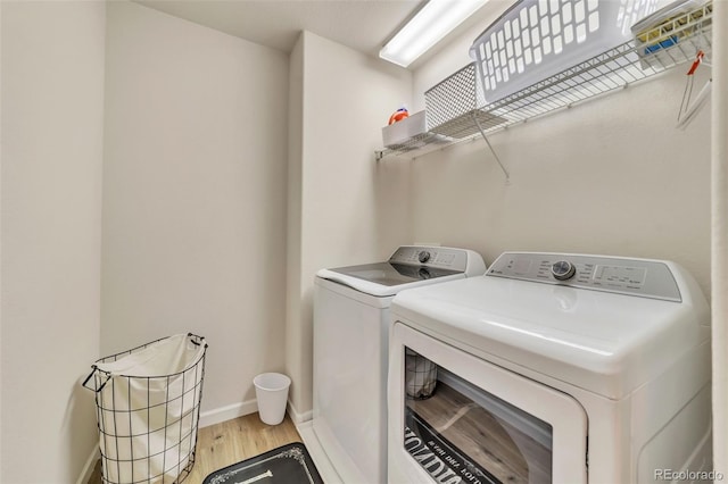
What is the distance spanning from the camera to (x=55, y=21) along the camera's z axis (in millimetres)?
1001

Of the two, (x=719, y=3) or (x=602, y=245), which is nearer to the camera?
(x=719, y=3)

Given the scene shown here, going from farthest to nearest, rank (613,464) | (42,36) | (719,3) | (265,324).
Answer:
(265,324), (42,36), (613,464), (719,3)

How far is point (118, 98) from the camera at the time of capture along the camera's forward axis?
5.07 ft

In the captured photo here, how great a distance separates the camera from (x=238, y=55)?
186 cm

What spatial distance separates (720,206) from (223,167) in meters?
2.03

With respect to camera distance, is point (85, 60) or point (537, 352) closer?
point (537, 352)

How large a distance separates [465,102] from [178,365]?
6.71 ft

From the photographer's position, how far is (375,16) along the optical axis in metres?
1.65

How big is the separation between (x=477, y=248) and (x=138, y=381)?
1.80 metres

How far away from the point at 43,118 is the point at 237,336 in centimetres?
140

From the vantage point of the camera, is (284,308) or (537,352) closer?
(537,352)

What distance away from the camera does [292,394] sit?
6.14 feet

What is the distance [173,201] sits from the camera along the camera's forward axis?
1681mm

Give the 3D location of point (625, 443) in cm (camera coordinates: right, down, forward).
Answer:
(45, 35, 49)

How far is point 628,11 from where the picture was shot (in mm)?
910

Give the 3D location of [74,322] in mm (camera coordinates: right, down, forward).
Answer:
(-1227, 340, 1199)

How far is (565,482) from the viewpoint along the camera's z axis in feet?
1.80

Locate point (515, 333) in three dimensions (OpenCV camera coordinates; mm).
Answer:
(339, 205, 632)

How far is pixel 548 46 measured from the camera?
1073 millimetres

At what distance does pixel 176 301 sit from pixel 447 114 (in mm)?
1888

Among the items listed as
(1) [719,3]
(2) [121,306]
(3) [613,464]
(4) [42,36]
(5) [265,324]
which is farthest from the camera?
(5) [265,324]

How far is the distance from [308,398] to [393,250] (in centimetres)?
114
